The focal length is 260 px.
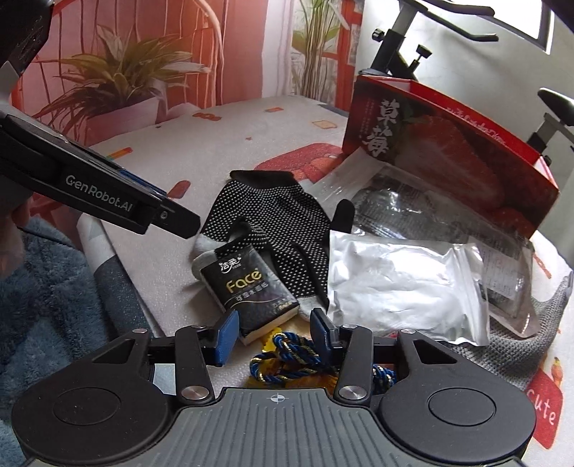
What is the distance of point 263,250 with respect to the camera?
0.769 ft

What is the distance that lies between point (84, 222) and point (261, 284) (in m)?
0.239

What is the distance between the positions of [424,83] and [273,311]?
1.214m

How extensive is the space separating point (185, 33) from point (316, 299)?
1.638 feet

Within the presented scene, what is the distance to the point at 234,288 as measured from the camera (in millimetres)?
188

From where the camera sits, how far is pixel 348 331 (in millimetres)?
99

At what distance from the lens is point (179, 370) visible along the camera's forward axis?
67mm

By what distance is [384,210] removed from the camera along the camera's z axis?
26.9cm

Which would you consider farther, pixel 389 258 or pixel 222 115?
pixel 222 115

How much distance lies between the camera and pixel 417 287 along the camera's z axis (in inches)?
7.84

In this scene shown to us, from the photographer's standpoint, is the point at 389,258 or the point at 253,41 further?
the point at 253,41

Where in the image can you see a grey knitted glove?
(520, 345)

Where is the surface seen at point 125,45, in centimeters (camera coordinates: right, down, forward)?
(-24.6, -34.1, 29.2)

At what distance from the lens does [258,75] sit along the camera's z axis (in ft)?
1.735

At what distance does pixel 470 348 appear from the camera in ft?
0.537

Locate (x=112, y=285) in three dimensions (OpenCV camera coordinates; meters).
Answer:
(-0.147, 0.030, 0.210)

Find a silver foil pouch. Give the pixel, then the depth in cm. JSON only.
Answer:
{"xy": [402, 280], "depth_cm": 20.6}

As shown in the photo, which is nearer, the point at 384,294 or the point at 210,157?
the point at 384,294

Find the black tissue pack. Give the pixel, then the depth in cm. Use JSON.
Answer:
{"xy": [248, 287], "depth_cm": 18.9}

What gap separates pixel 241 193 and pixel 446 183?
25.5 cm
